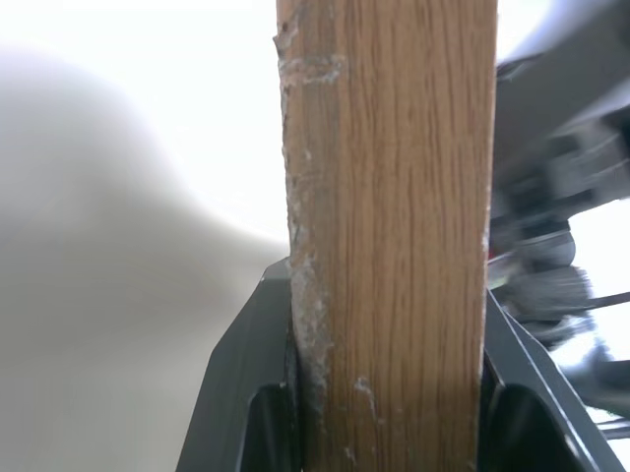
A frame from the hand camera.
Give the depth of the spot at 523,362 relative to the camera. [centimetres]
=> Roughly 6.1cm.
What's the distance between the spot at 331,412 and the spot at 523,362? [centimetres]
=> Somewhere around 3.1cm.
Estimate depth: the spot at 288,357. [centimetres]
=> 6.1cm or so.
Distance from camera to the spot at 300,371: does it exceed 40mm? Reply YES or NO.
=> YES
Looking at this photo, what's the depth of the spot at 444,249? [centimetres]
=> It's 5.9cm away.
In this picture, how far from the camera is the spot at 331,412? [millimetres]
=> Estimated at 61mm.
